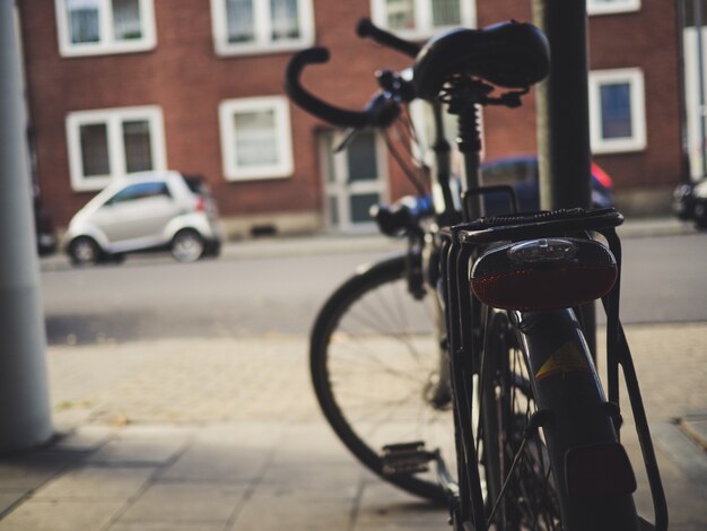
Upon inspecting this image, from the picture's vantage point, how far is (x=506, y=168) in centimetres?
1539

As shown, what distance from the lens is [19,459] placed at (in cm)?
381

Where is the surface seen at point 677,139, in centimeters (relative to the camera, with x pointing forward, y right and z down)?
(2161, 799, -311)

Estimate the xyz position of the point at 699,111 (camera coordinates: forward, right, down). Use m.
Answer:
(19.80, 7.83, -3.49)

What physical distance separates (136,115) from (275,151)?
3.80 m

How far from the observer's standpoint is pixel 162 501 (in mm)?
3281

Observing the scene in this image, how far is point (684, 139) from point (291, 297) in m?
14.7

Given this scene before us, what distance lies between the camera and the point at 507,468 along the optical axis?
1872 millimetres

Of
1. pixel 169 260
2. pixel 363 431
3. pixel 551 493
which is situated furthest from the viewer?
pixel 169 260

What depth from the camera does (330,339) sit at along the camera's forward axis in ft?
10.8

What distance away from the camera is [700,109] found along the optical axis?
19.8m

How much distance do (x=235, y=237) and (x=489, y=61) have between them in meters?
20.8

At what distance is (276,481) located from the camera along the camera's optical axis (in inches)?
136

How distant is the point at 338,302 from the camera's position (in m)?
3.23

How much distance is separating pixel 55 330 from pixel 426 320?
5782 millimetres

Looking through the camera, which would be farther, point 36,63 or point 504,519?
point 36,63

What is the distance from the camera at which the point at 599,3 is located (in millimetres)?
21531

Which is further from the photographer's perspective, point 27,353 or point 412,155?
point 27,353

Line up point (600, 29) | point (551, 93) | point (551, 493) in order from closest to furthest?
1. point (551, 493)
2. point (551, 93)
3. point (600, 29)

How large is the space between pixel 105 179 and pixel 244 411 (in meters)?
20.0

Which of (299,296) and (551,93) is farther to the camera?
(299,296)

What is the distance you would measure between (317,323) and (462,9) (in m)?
20.0

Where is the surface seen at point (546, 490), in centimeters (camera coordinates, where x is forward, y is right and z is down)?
(170, 37, 44)
